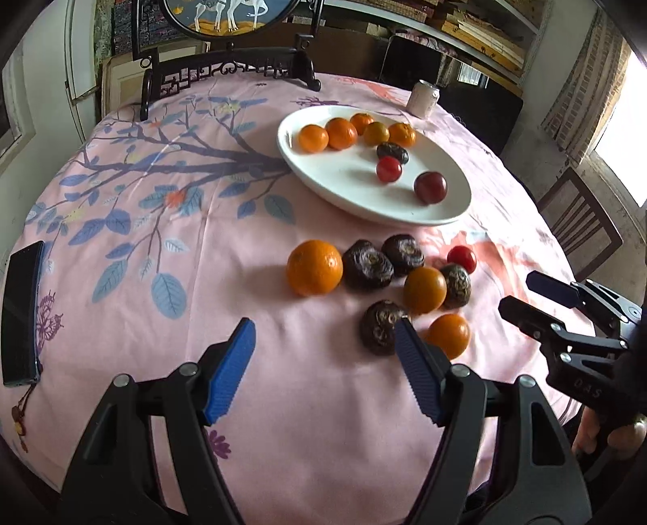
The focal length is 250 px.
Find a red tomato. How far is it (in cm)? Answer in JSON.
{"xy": [461, 256], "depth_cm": 21.3}
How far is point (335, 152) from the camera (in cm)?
29.6
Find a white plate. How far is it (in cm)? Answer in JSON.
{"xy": [342, 177], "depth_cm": 26.7}
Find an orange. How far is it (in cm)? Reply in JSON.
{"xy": [313, 270], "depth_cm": 16.3}
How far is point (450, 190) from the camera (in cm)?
29.0
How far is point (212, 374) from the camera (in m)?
0.07
